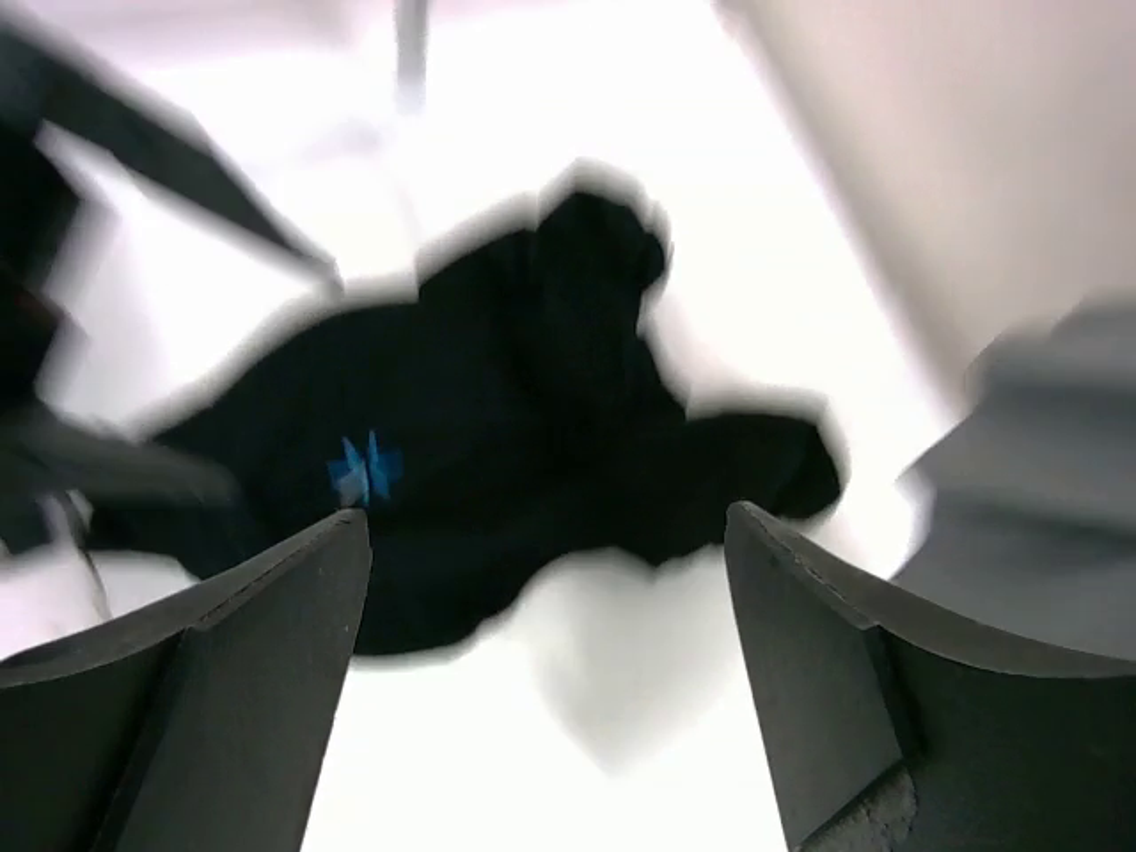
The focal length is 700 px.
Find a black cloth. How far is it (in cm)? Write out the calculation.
Position in the image: (503, 409)
Opposite edges: (356, 307), (514, 600)
Span in pixels = √((514 − 356)² + (600 − 307)²) = 333 px
Real span ≈ 24.7 cm
Depth = focal length × real span ÷ span in pixels = 700 × 24.7 ÷ 333 = 51.9 cm
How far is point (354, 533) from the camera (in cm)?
14.0
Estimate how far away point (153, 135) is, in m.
0.210
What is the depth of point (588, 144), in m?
0.655
